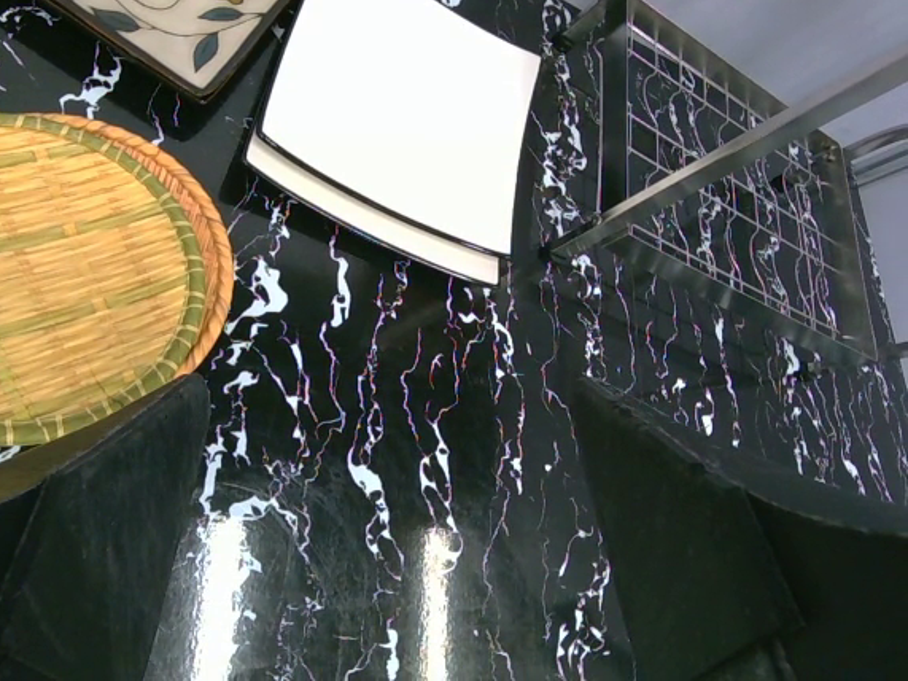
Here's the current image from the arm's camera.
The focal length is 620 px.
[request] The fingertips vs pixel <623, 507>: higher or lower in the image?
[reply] Higher.
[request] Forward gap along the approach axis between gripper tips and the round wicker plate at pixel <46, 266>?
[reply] Approx. 5.8 in.
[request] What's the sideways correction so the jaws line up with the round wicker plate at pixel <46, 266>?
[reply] Left: 7.5 in.
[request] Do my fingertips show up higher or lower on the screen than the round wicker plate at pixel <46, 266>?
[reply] Lower.
